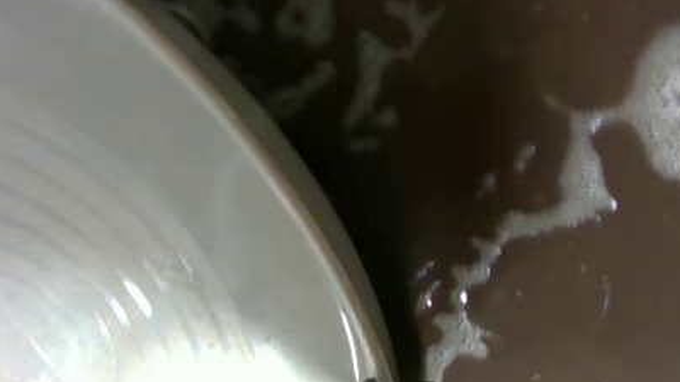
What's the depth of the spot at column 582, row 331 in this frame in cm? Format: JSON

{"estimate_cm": 8.2}

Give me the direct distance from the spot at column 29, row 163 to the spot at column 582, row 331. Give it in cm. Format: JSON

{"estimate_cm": 9.9}

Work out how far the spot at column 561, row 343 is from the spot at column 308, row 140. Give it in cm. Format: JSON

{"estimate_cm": 5.1}

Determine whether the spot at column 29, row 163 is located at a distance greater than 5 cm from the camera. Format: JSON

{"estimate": true}

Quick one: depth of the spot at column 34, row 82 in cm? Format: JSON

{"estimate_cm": 9.6}

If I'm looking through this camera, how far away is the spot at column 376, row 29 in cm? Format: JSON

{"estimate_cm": 7.4}

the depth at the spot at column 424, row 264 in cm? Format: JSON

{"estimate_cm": 8.7}

